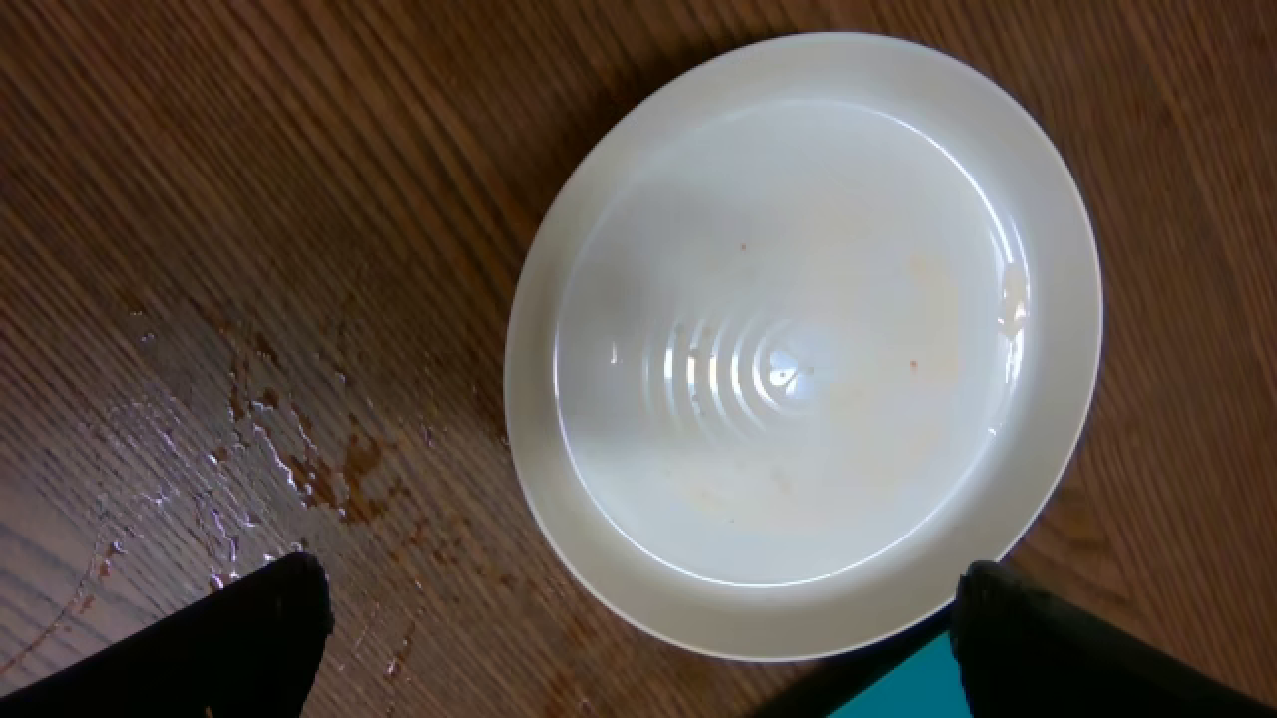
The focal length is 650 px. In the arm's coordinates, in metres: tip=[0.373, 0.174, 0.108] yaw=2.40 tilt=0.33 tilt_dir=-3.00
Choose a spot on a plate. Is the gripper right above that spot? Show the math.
Plate: at (809, 312)
Where the gripper would land: (563, 397)
Offset right in the image: about 0.081 m
Offset up in the image: about 0.025 m
Image right, in the arm's axes = (cos(yaw), sin(yaw)) = (cos(2.40), sin(2.40)) = (-0.737, 0.675)
Image up, in the arm's axes = (-sin(yaw), cos(yaw)) = (-0.675, -0.737)
Move = offset right * image right + offset up * image up = 0.081 * (-0.737, 0.675) + 0.025 * (-0.675, -0.737) = (-0.077, 0.036) m
Goal = tip + move = (0.373, 0.174) + (-0.077, 0.036) = (0.296, 0.210) m
Length of the move = sqrt((-0.077)^2 + 0.036^2) = 0.085 m
Lined up (within 0.02 m)? 0.085 >= 0.02, so no
